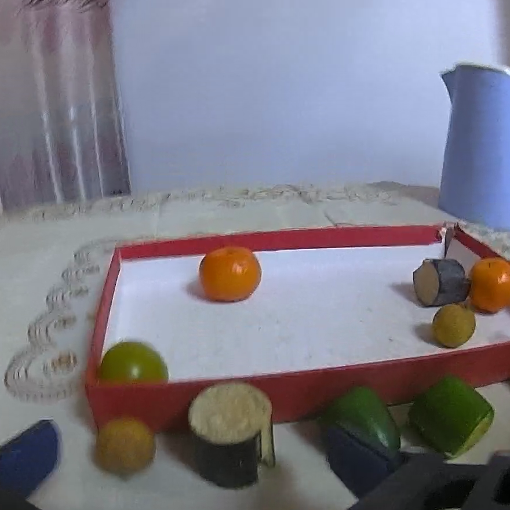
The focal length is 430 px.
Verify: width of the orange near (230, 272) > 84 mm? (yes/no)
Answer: no
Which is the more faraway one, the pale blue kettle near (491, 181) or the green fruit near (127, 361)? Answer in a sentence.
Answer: The pale blue kettle is further away.
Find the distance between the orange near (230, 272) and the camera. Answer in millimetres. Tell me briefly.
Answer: Roughly 307 mm.
